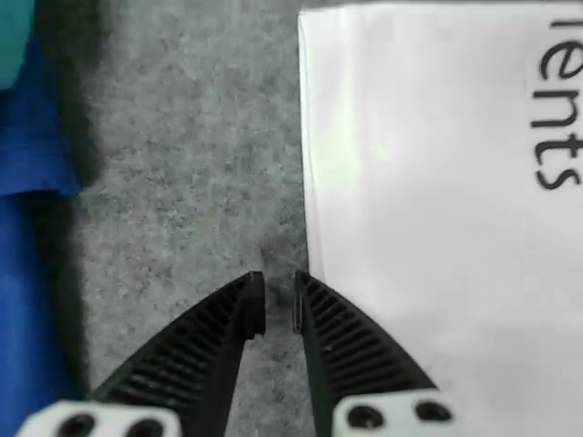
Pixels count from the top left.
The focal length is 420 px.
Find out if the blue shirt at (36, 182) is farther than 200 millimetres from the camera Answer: no
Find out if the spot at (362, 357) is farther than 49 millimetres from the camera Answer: yes
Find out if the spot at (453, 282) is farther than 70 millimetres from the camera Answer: yes
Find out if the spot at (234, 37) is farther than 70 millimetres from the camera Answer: yes
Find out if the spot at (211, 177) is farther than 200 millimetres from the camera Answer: no
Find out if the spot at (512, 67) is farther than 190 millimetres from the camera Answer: no
